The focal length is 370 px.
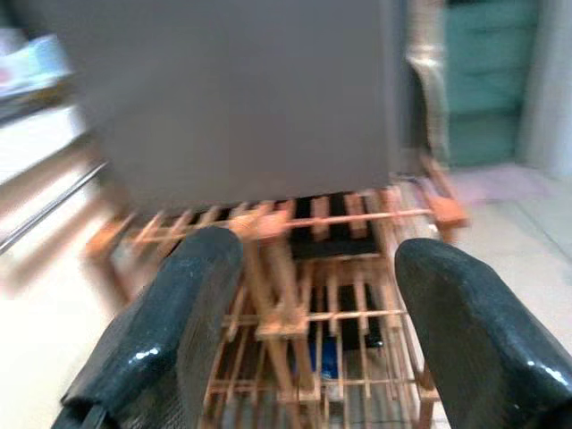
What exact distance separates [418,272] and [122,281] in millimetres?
536

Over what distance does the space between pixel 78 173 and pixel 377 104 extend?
1.346ft

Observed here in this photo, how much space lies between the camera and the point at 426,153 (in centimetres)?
45.8

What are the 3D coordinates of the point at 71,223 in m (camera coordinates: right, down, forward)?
(-0.286, 0.010, 0.485)

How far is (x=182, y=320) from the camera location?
6.1 cm

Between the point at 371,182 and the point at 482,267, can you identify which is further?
the point at 371,182

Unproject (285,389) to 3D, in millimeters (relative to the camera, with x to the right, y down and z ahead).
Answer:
(-3, 307, 651)

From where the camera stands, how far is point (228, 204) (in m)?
0.523

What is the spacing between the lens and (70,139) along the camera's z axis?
0.491 meters

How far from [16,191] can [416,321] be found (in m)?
0.474

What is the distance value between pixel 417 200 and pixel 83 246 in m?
0.465

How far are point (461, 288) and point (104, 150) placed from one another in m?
0.510

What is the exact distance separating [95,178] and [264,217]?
246 mm

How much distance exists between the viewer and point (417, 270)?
8.9 cm

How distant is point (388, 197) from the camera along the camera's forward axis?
0.492m

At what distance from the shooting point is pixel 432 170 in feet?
1.534

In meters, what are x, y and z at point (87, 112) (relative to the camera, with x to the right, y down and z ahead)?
(-0.252, -0.131, 0.459)

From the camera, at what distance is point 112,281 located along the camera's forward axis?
0.521 m

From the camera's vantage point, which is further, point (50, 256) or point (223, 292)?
point (50, 256)

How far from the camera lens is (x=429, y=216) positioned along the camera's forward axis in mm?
446

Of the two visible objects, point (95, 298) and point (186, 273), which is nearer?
point (186, 273)
